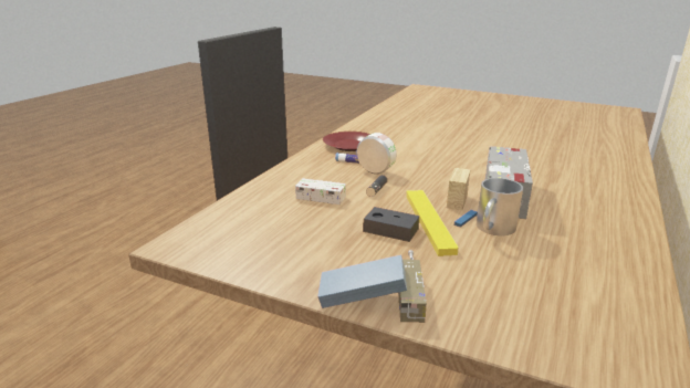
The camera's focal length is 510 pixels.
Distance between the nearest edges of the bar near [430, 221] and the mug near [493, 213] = 0.055 m
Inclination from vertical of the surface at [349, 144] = 88 deg
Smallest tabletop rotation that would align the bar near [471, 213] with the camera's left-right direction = 50 deg
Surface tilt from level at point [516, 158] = 0 deg
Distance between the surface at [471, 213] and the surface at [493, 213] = 0.075 m
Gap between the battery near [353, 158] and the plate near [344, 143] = 0.033 m
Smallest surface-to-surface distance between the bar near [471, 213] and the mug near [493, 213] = 0.011 m
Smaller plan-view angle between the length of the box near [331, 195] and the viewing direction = 73 deg
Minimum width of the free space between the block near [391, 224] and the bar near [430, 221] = 0.007 m
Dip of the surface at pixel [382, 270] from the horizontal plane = 16 deg
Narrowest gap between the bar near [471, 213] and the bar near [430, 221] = 0.025 m
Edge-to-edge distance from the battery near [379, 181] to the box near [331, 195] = 0.039 m
